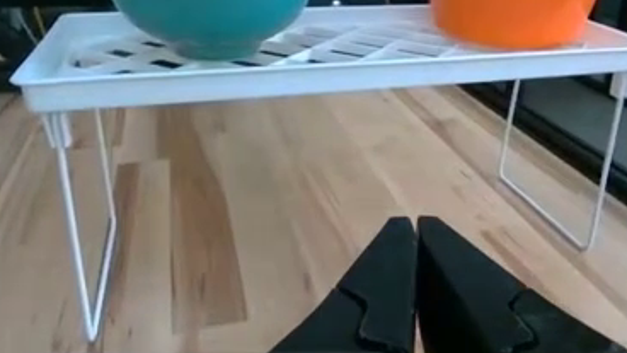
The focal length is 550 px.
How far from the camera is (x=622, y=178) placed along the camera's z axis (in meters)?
0.454

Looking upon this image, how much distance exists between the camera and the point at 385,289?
0.074m

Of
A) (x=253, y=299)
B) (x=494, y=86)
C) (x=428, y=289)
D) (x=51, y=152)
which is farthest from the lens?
(x=494, y=86)

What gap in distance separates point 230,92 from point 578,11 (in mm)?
214

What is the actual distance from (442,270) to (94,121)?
58.8 centimetres

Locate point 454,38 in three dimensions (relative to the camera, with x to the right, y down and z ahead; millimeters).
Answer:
(90, -88, 338)

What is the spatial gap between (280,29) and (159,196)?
0.227 meters

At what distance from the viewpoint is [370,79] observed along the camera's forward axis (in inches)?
10.89

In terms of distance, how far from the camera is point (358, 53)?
0.316 m

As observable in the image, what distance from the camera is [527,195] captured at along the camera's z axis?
45.9cm

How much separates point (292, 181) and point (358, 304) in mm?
416

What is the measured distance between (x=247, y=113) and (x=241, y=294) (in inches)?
12.22

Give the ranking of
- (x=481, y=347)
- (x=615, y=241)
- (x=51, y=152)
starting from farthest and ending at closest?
(x=51, y=152) > (x=615, y=241) > (x=481, y=347)

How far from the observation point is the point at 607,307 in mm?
336

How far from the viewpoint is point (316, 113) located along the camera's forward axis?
63.0 centimetres

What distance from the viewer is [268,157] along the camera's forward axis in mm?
526

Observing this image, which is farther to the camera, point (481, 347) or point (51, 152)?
point (51, 152)

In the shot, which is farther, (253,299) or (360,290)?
(253,299)

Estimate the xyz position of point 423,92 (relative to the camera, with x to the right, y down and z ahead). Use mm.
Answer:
(142, -107, 690)

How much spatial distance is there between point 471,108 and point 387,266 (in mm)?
601

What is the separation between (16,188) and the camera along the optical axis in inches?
18.78

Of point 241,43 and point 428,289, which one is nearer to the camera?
point 428,289

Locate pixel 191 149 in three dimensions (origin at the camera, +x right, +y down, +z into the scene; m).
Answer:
(-0.117, -0.027, 0.546)
